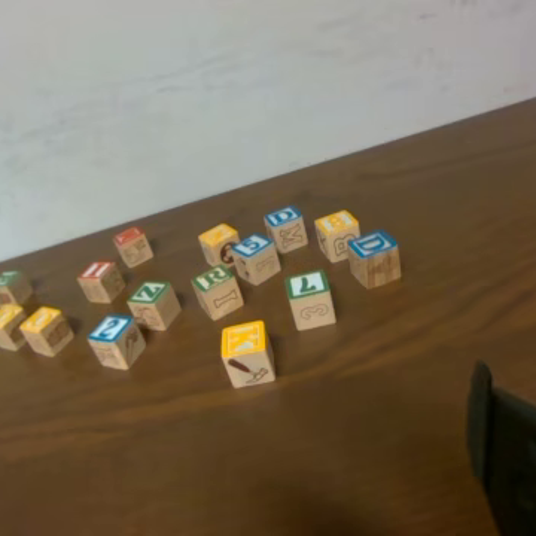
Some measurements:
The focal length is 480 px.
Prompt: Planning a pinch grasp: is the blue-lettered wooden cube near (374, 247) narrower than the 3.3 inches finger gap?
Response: Yes.

